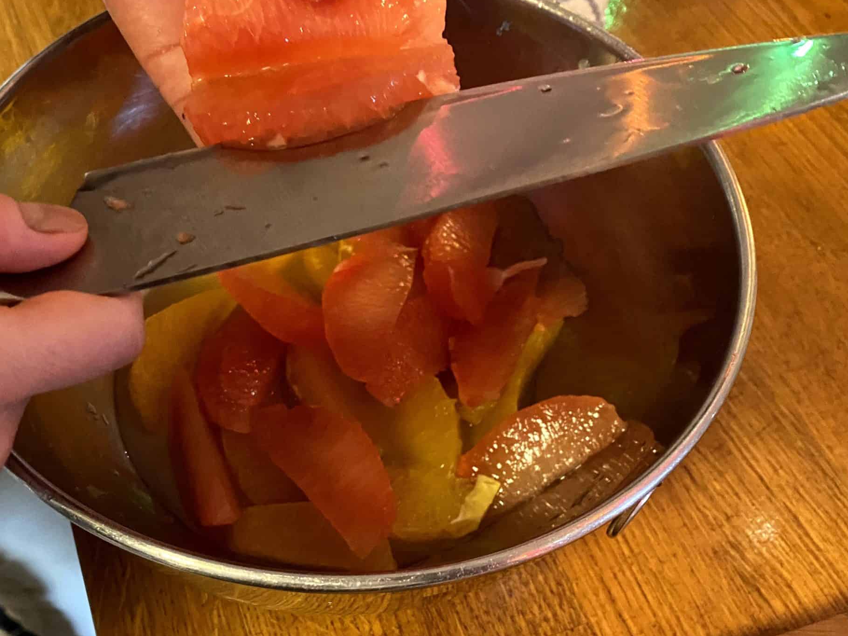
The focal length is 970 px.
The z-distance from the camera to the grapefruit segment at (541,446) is 327 mm.
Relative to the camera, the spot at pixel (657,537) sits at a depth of 344 mm.
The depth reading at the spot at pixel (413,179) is 273 mm.
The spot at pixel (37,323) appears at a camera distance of 239 mm.
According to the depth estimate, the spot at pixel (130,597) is 340 mm from the camera.
